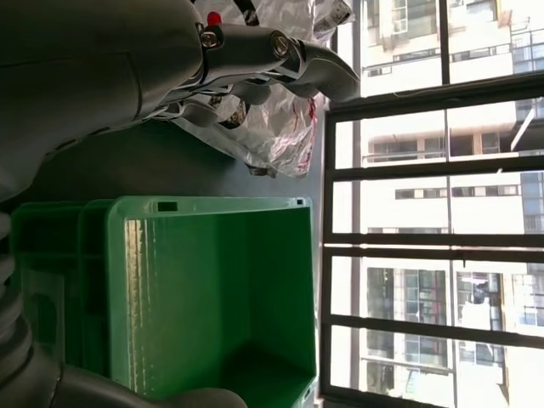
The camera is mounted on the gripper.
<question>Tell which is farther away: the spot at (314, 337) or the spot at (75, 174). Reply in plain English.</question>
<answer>The spot at (314, 337).</answer>
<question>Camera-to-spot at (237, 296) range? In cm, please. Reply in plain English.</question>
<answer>Close to 59.7 cm.</answer>
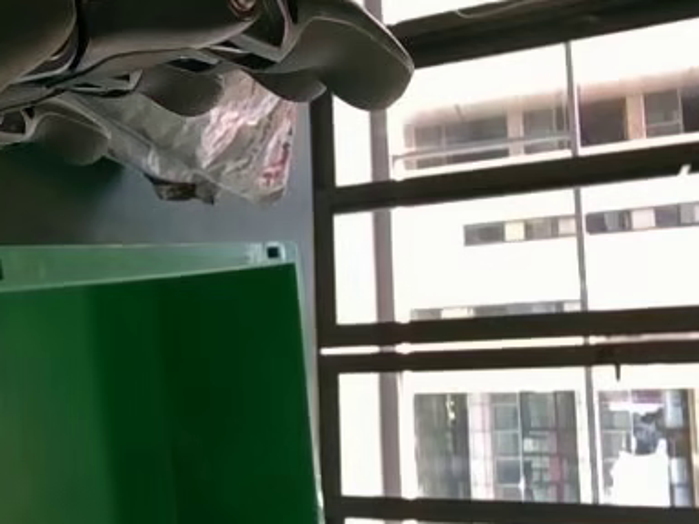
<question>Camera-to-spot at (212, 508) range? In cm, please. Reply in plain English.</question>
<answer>Close to 57.9 cm.</answer>
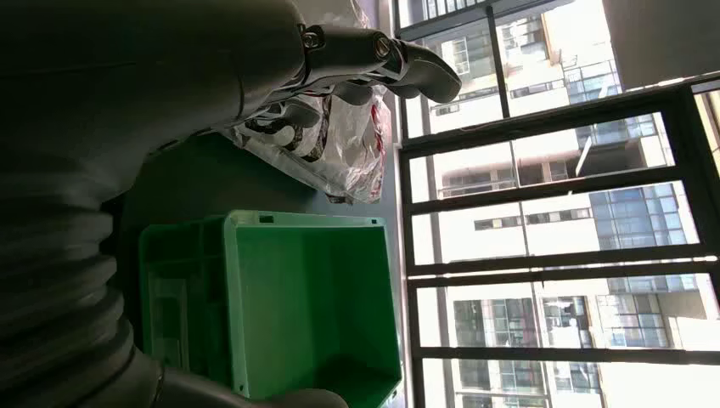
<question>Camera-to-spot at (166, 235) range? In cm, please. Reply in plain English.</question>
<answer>Close to 35.1 cm.</answer>
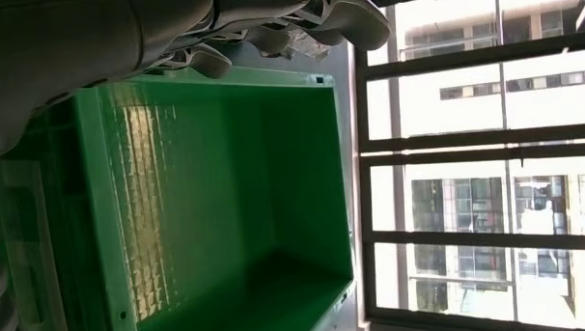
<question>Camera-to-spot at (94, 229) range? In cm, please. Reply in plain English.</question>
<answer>Close to 22.5 cm.</answer>
